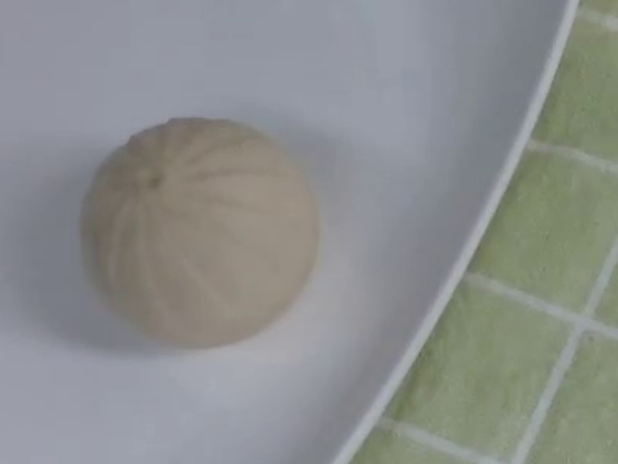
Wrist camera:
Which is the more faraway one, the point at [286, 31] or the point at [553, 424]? the point at [286, 31]
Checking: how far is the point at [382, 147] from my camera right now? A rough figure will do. approximately 0.35 m
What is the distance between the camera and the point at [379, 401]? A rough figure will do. approximately 0.31 m
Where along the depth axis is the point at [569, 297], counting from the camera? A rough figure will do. approximately 0.32 m
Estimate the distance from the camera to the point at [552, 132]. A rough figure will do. approximately 0.35 m
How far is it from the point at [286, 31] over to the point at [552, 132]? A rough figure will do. approximately 0.08 m
